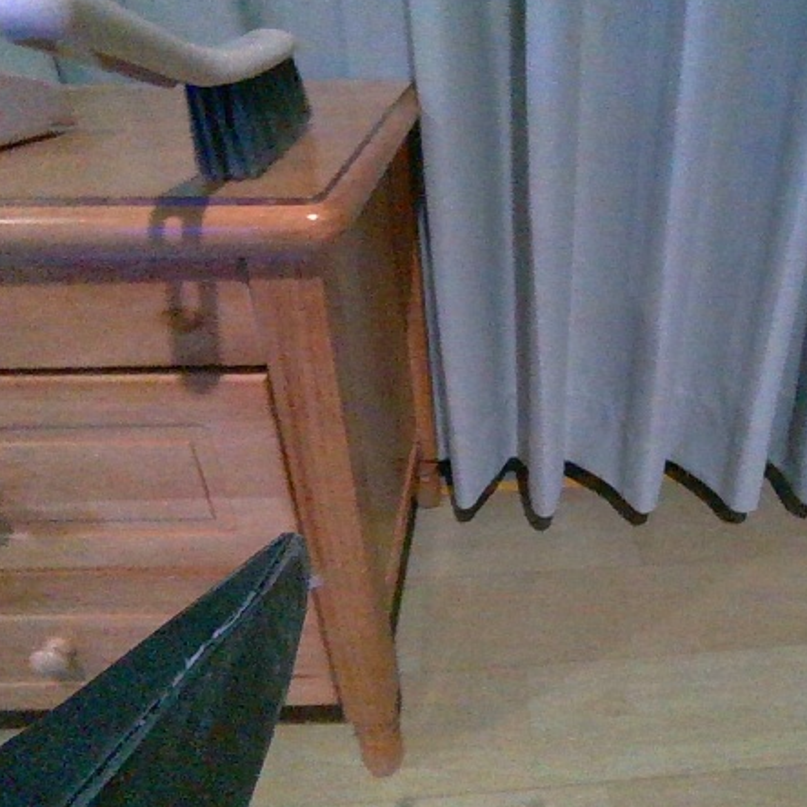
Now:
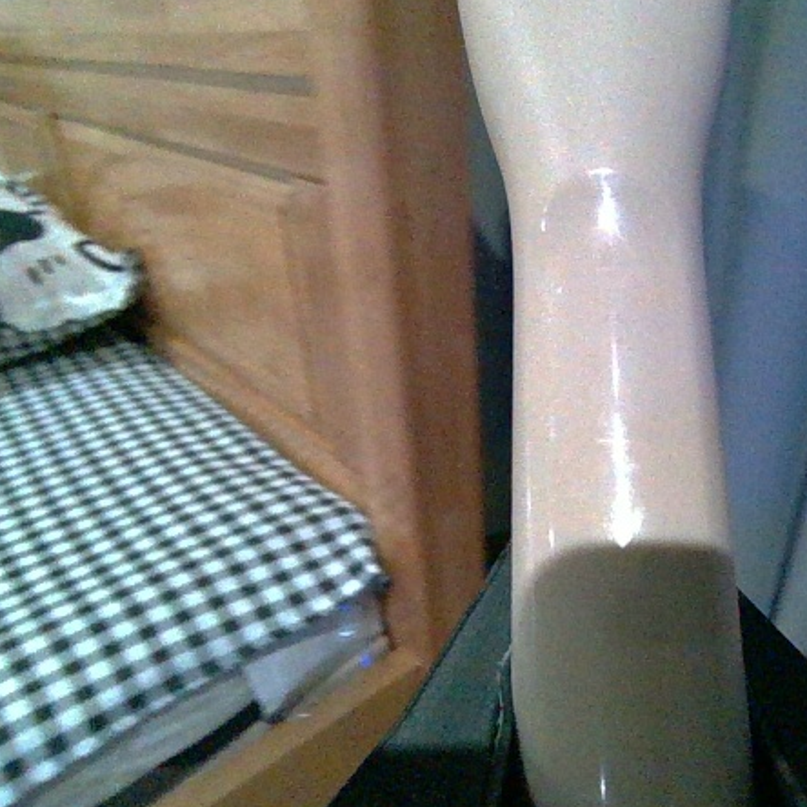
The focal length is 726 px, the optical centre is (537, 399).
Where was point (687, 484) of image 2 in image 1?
moved
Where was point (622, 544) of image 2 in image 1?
moved
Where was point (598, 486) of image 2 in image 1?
moved
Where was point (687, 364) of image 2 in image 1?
moved
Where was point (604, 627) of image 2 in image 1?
moved
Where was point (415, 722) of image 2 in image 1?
on the gripper
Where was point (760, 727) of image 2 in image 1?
on the gripper
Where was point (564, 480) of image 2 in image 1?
moved
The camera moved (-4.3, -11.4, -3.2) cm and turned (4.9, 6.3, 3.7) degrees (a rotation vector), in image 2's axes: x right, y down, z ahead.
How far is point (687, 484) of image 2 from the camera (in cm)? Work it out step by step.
Same point in image 1: it moved, so can't triangulate
Depth ≈ 7.2 cm
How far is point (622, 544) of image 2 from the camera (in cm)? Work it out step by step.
Same point in image 1: it moved, so can't triangulate
Depth ≈ 6.8 cm
